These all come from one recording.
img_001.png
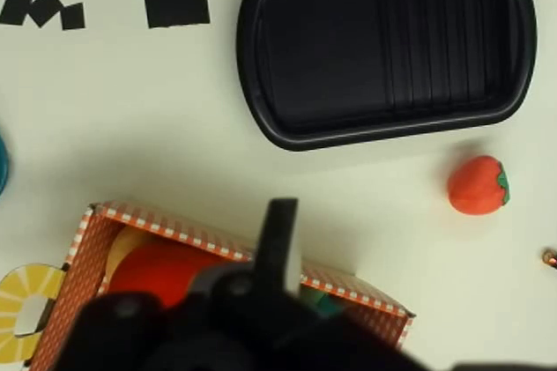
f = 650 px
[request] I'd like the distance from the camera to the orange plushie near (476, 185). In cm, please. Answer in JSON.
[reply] {"value_cm": 56.3}
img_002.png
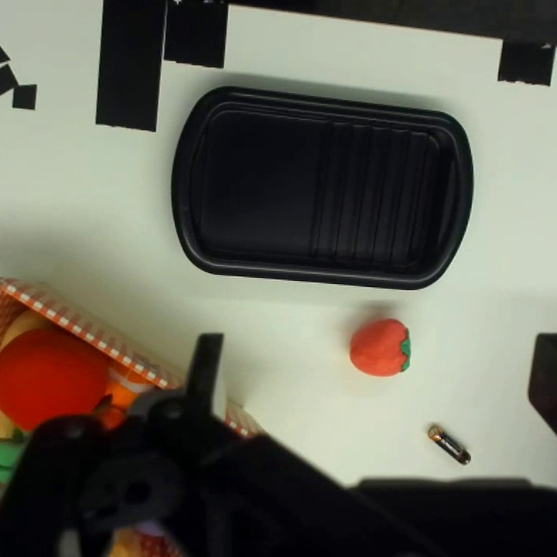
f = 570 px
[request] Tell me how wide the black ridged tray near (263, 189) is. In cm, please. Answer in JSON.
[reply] {"value_cm": 15.3}
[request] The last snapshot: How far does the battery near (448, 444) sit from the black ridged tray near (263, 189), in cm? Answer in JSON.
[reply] {"value_cm": 31.5}
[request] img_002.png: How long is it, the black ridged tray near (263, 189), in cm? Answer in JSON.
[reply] {"value_cm": 25.6}
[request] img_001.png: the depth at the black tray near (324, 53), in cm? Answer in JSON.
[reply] {"value_cm": 54.9}
